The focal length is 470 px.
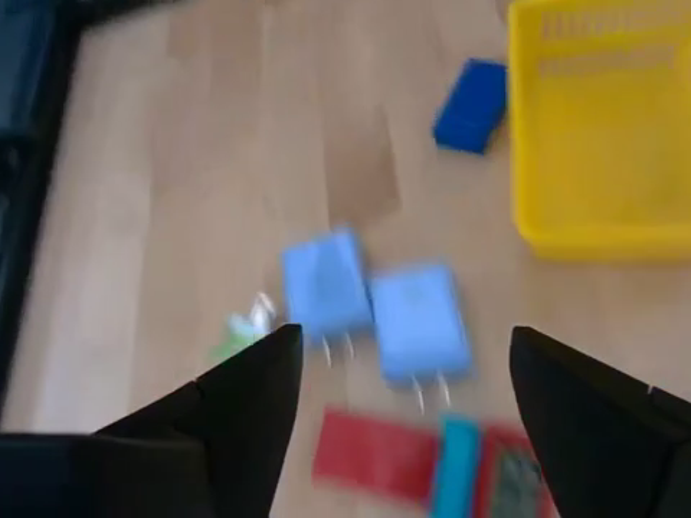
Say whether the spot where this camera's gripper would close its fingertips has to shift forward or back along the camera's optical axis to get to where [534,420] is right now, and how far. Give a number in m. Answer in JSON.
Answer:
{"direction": "back", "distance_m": 0.019}

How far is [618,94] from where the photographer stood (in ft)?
0.928

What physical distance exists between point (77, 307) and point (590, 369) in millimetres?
355

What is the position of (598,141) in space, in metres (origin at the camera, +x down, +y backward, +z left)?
(-0.071, -0.274, -0.152)

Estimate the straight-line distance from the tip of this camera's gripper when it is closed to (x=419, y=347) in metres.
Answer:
0.125

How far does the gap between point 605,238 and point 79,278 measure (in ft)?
1.151

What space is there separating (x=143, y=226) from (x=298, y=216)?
0.128 m

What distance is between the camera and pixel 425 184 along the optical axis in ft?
0.988

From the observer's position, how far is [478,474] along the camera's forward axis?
211 millimetres

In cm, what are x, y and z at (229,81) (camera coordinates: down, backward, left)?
(-15.2, -40.1, 9.8)

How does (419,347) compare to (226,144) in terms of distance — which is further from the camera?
(226,144)

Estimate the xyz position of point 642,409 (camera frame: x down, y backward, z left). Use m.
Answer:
(0.021, -0.064, -0.042)

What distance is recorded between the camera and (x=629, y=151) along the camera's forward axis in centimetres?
26.6

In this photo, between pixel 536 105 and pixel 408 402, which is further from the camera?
pixel 536 105

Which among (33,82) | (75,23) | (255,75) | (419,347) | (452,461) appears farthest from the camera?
(75,23)

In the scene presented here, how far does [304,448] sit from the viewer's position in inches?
10.01

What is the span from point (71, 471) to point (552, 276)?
0.837ft

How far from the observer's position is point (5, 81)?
46.6 centimetres

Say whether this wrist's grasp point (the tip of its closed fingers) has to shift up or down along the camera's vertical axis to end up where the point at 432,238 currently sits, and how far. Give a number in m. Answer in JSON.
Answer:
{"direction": "up", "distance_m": 0.033}

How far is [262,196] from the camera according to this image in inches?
13.26

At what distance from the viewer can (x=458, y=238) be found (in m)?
0.279

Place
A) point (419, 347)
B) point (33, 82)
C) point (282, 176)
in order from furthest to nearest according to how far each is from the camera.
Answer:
point (33, 82) > point (282, 176) > point (419, 347)

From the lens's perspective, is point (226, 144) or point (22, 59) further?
point (22, 59)

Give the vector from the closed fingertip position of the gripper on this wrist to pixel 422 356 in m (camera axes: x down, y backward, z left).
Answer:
(0.028, -0.119, -0.024)

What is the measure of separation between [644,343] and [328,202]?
0.202 metres

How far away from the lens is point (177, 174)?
37.1 centimetres

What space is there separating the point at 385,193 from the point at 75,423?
24.9cm
